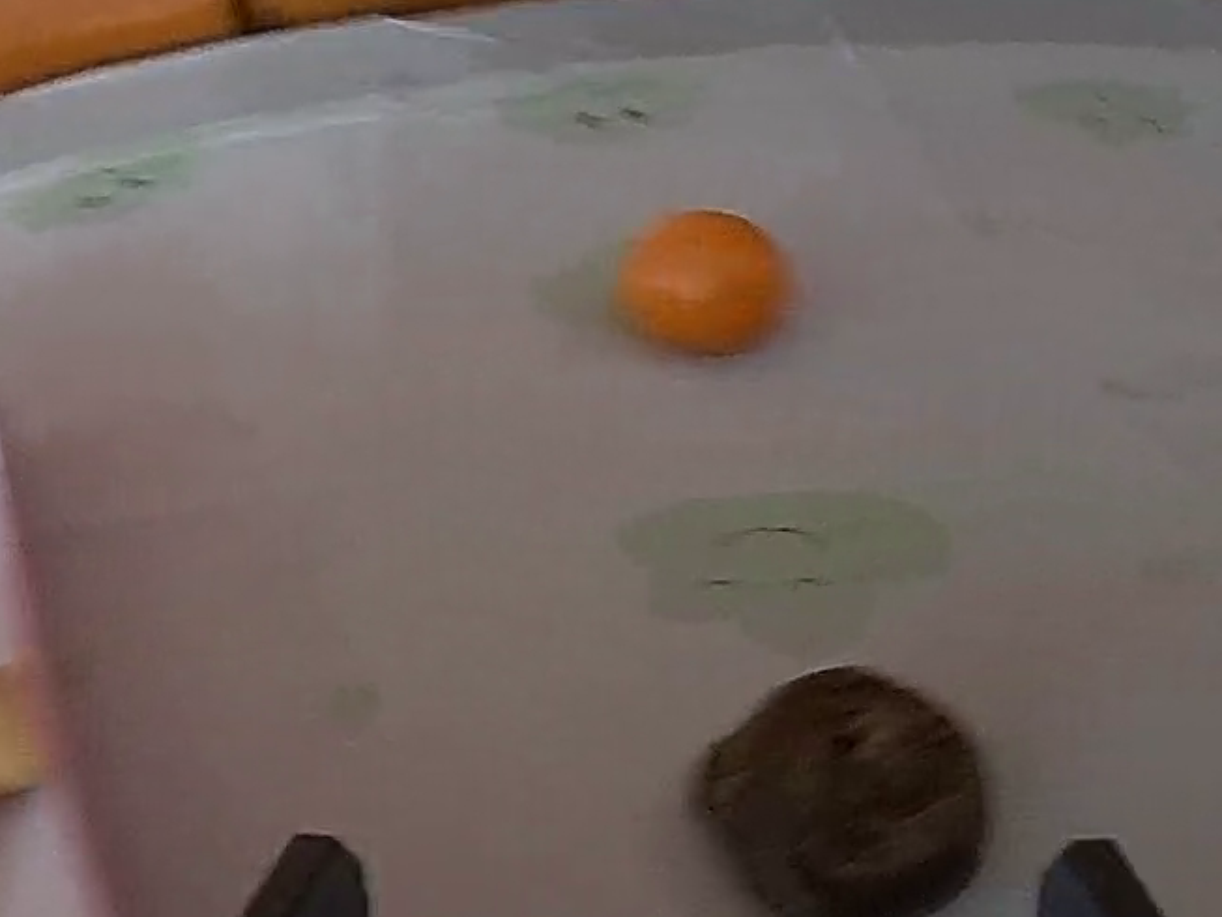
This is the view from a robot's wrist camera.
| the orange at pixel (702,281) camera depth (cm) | 27.0 |
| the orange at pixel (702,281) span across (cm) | 4.1 |
